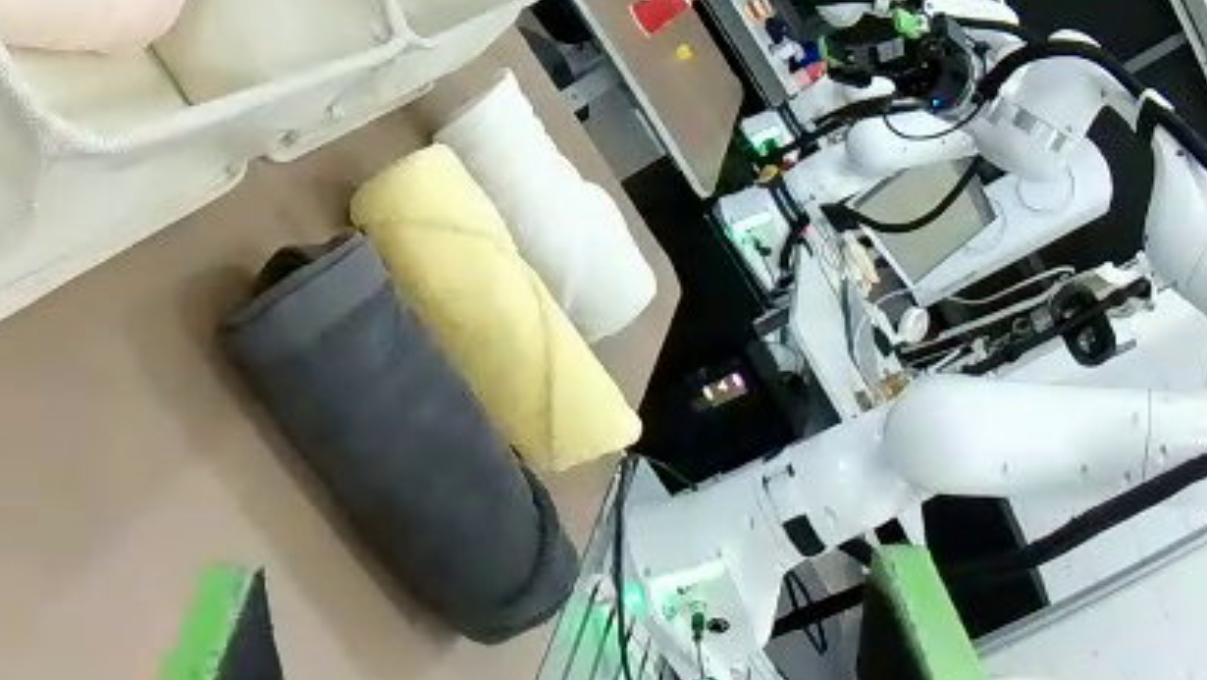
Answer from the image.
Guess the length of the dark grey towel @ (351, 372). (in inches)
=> Around 8.6 inches
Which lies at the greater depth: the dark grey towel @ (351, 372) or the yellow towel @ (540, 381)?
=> The yellow towel
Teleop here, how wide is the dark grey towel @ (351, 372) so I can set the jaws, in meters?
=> Around 0.083 meters
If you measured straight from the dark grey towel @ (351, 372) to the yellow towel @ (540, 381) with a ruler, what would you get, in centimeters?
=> Around 18.1 centimeters
